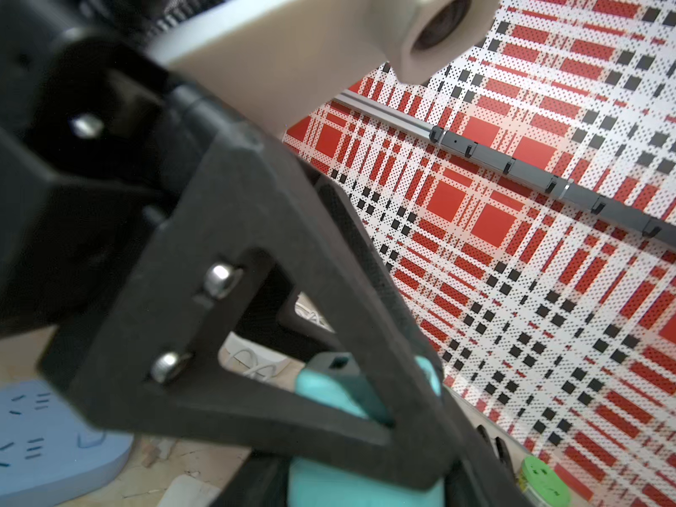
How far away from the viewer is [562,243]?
527 millimetres

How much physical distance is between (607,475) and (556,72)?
73.5cm

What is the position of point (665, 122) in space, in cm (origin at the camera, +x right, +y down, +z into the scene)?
(56.8, -21.2, 43.4)

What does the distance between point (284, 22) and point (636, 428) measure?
0.785 m

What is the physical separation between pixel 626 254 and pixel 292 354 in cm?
65.8

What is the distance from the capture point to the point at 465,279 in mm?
635

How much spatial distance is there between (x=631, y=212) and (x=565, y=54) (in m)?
0.309

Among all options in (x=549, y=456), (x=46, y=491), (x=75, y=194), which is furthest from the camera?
(x=549, y=456)

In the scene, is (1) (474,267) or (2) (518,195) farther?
(1) (474,267)

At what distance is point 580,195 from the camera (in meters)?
0.474

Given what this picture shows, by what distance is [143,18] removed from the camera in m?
0.063

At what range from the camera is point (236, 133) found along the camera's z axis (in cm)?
5.3

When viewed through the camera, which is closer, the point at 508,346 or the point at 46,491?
the point at 46,491

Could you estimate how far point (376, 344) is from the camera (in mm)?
60

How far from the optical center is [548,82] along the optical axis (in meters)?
0.520

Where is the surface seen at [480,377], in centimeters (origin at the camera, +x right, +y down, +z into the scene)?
(33.1, 26.7, 63.3)

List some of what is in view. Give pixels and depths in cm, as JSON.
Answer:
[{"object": "pale blue socket block", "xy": [31, 438], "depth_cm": 24.5}]

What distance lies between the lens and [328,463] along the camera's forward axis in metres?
0.067
